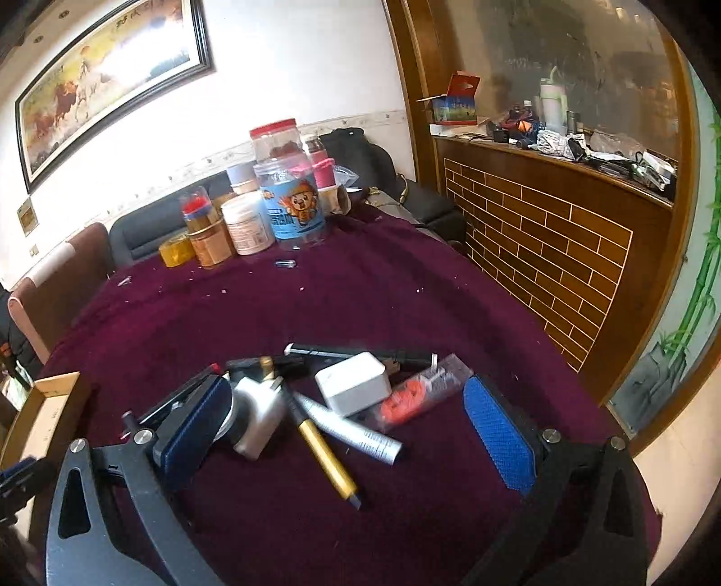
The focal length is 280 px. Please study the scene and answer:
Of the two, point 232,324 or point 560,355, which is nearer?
point 560,355

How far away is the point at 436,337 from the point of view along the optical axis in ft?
0.86

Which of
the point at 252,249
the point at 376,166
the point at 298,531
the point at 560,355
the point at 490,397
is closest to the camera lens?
the point at 490,397

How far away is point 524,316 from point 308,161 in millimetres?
387

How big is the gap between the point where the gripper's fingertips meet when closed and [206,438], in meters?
0.07

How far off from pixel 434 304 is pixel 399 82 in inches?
70.37

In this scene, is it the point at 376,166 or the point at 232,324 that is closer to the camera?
the point at 232,324

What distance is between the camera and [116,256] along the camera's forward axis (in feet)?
4.20

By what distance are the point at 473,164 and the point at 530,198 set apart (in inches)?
12.54

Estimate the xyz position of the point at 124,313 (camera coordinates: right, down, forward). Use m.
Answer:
(-0.452, 0.034, 0.436)

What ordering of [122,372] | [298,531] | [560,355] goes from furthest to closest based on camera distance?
[122,372]
[560,355]
[298,531]

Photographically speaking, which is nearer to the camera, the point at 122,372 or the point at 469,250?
the point at 122,372

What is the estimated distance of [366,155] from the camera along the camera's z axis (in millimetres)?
1436

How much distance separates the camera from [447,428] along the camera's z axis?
185 millimetres

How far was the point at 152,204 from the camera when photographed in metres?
1.32

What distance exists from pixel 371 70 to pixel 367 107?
0.27 meters

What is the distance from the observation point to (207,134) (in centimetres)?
132.9

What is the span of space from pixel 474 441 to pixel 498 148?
0.91m

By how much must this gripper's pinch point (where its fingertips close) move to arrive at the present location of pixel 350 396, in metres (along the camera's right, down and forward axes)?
(0.002, 0.035, 0.063)

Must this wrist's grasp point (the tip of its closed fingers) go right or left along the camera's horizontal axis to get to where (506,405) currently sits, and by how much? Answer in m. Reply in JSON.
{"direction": "right", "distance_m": 0.052}

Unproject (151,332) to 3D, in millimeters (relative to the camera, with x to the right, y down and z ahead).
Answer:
(-309, 58, 362)

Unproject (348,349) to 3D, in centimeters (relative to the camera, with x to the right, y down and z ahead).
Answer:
(0.2, 4.9, 25.7)

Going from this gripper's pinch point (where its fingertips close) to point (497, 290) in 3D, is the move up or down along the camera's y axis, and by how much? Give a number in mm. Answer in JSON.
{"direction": "up", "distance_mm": 43}

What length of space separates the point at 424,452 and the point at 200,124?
1858 mm

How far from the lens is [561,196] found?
0.57 m

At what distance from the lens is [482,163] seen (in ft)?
2.82

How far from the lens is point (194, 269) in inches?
20.51
